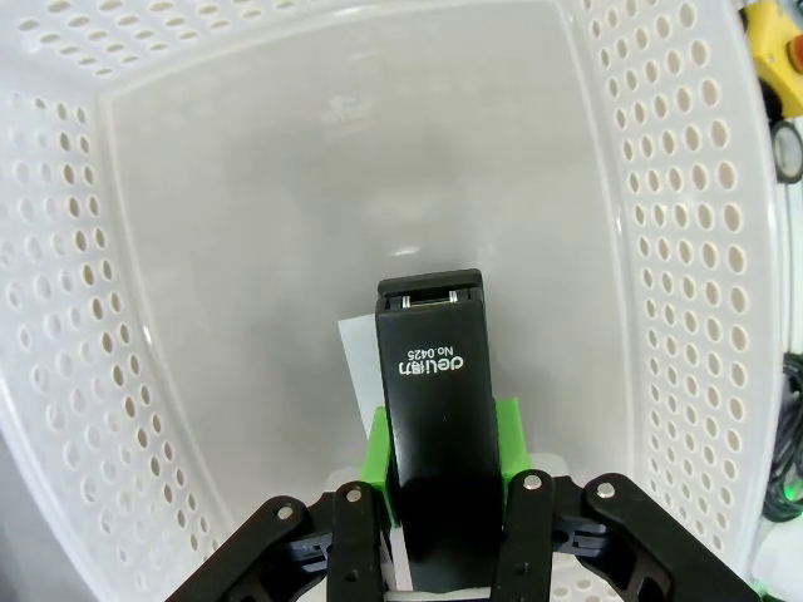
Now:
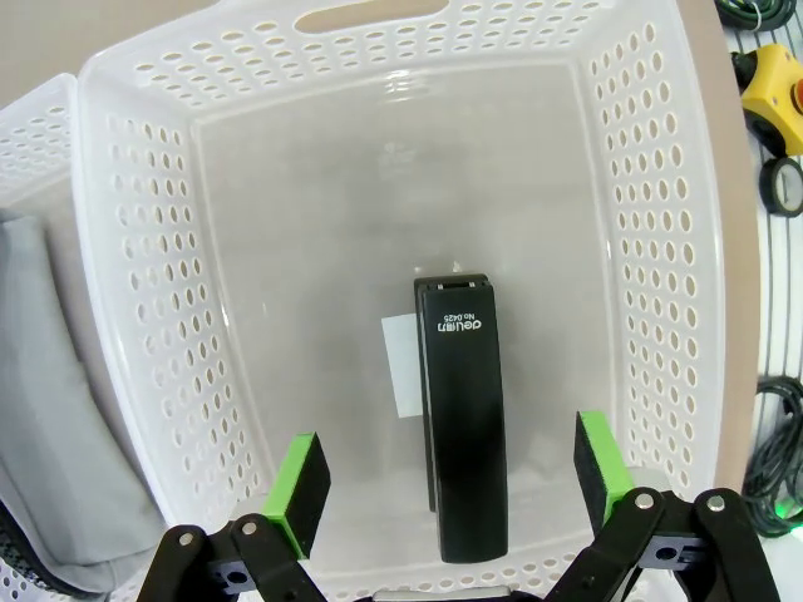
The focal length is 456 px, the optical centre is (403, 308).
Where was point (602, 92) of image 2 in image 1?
[600, 27]
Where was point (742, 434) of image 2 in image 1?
hidden
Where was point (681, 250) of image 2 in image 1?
[721, 214]
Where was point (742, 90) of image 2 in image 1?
hidden
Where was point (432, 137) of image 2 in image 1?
[391, 89]
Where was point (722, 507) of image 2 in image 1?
on the gripper
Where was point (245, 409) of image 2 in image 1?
[182, 443]
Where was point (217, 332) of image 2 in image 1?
[138, 351]
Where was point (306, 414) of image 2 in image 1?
[255, 446]
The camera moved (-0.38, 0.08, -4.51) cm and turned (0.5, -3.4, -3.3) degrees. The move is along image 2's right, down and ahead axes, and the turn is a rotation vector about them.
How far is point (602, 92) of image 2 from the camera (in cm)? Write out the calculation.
Same point in image 1: (600, 27)
Lens distortion: too large to triangulate
Depth ≈ 17.1 cm
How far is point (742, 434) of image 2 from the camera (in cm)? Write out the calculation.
Same point in image 1: hidden, so can't triangulate
Depth ≈ 22.3 cm
